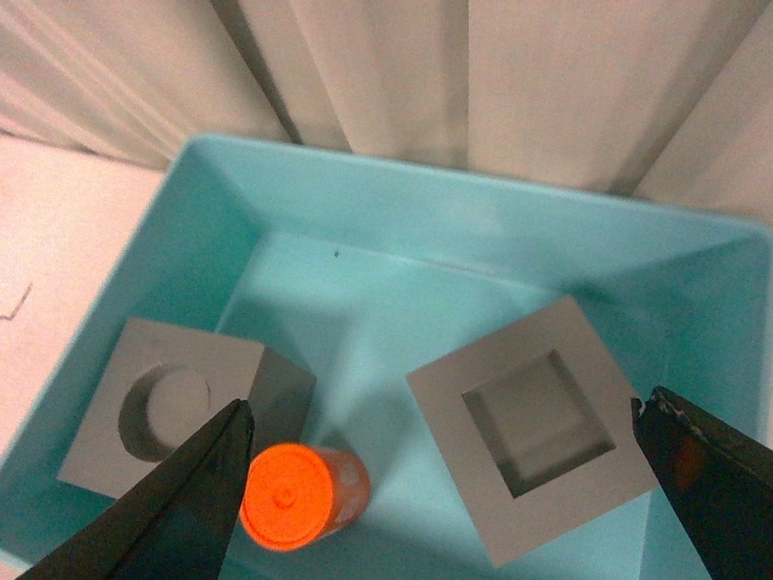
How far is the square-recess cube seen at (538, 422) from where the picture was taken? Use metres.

0.219 m.

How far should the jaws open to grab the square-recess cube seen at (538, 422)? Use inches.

3.5 in.

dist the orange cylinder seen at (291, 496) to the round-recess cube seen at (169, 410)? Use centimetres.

9.4 cm.

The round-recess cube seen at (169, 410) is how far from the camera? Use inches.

10.3 in.

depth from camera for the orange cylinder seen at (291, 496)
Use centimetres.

21.5 cm.

